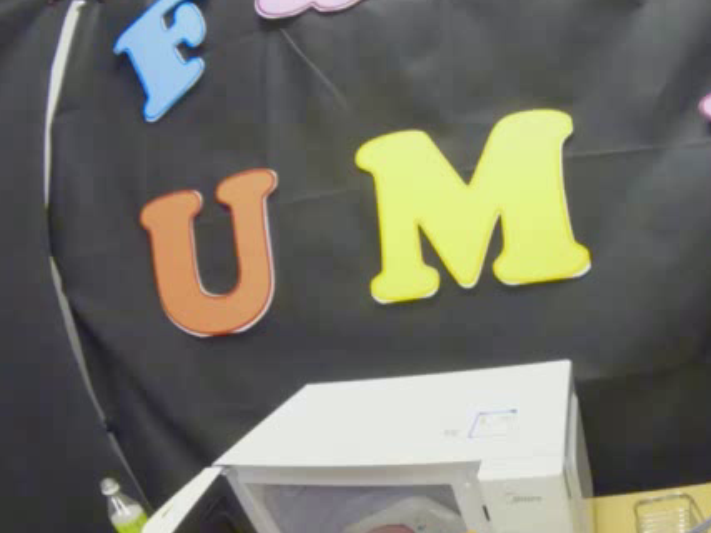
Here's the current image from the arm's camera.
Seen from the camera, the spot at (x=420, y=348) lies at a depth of 85.7 cm.
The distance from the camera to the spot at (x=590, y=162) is 72.9 cm.
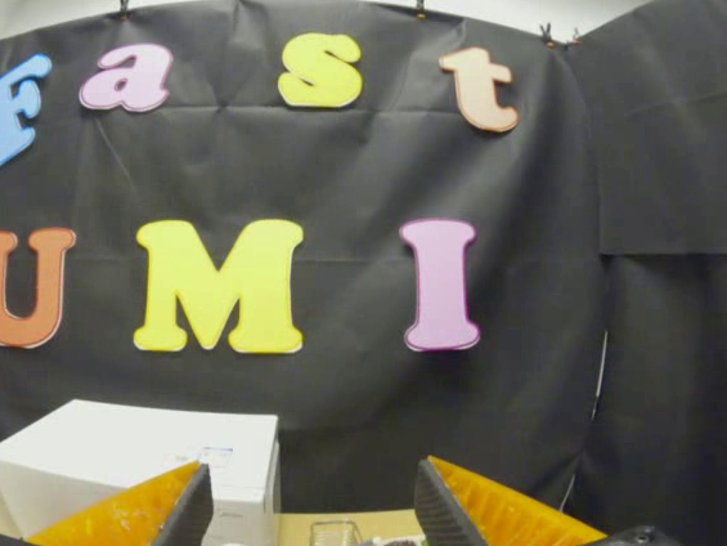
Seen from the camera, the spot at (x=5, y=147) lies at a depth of 59.3 cm.
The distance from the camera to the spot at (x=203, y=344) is 76.8 cm.
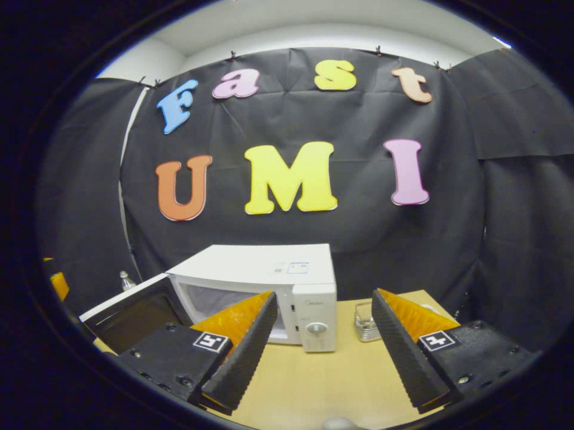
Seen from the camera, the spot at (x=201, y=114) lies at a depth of 66.1 cm.
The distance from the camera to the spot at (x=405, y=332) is 6.5 cm.
